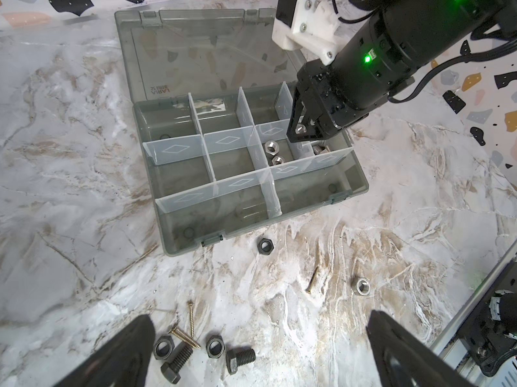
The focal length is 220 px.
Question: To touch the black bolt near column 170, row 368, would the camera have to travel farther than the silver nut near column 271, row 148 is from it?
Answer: no

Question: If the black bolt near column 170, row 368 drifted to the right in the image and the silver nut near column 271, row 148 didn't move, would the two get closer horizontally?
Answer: yes

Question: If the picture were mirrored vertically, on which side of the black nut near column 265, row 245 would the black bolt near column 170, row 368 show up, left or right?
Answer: left

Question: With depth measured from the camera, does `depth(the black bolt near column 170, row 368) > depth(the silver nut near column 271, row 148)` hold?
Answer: no

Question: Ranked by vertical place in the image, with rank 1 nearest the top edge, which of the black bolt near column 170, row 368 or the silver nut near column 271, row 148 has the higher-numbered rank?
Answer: the black bolt

